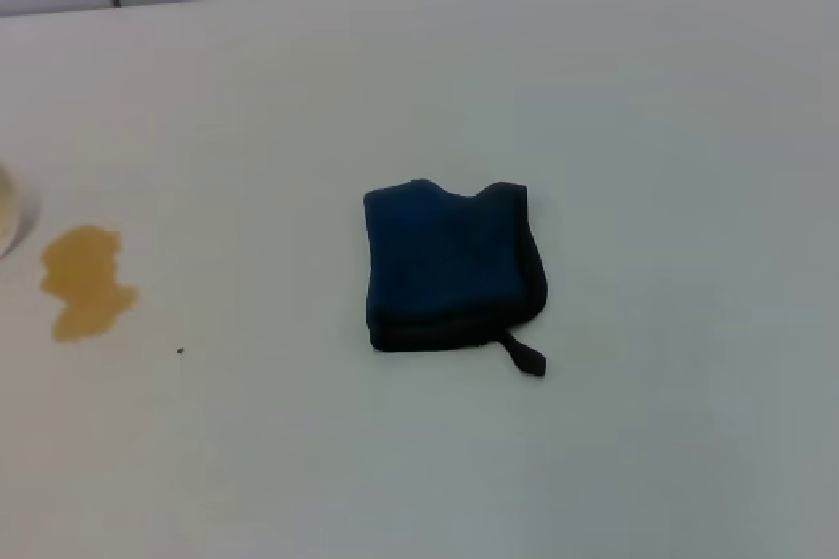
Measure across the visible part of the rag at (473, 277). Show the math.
Physical span ≈ 10.7 cm
Endpoints: (370, 275), (545, 279)
Span in the image = sqrt((545 - 370)^2 + (279 - 275)^2) = 175 px
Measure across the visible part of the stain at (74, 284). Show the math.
Physical span ≈ 4.5 cm
Endpoints: (45, 292), (118, 273)
Span in the image = sqrt((118 - 45)^2 + (292 - 273)^2) = 75 px
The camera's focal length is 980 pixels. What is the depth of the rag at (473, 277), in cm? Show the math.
Distance = focal length * physical span / span in the image = 980 * 10.7 / 175 = 59.9 cm
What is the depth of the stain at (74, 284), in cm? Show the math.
Distance = focal length * physical span / span in the image = 980 * 4.5 / 75 = 58.8 cm
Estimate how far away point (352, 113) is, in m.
0.699
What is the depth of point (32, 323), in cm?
60.3
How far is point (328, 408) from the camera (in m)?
0.562
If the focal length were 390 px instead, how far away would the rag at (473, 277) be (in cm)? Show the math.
Distance = focal length * physical span / span in the image = 390 * 10.7 / 175 = 23.8 cm
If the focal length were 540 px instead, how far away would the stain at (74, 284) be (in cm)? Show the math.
Distance = focal length * physical span / span in the image = 540 * 4.5 / 75 = 32.4 cm
